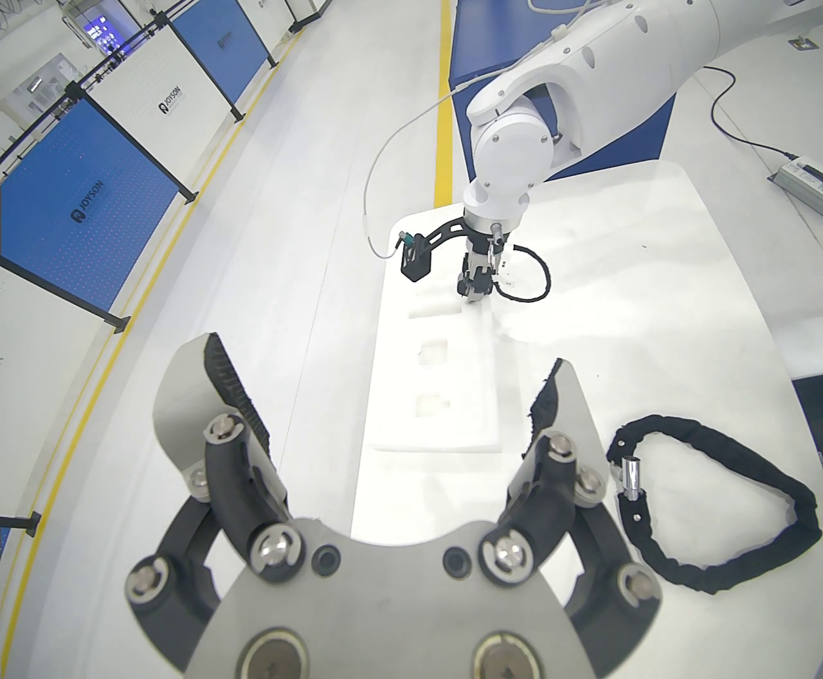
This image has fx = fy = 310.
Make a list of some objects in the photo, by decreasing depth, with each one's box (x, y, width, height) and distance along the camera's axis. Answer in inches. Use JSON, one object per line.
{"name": "white partition panel", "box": [239, 0, 55, 50], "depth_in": 166.7}
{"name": "blue partition panel", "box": [173, 0, 94, 102], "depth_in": 134.3}
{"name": "white partition panel", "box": [91, 28, 139, 154], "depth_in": 111.2}
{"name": "blue partition panel", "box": [449, 0, 225, 180], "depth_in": 24.4}

